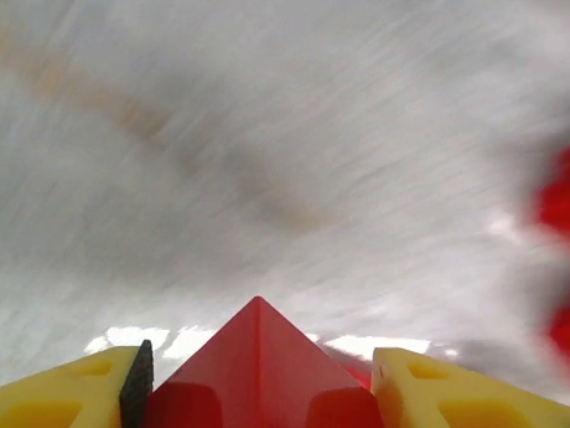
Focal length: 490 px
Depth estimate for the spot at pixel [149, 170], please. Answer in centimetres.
about 13.0cm

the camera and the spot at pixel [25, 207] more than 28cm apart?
no

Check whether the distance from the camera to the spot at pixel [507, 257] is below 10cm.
no

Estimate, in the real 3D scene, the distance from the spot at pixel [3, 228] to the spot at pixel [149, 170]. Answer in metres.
about 0.042m

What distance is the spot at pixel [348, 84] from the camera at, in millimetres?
about 138mm

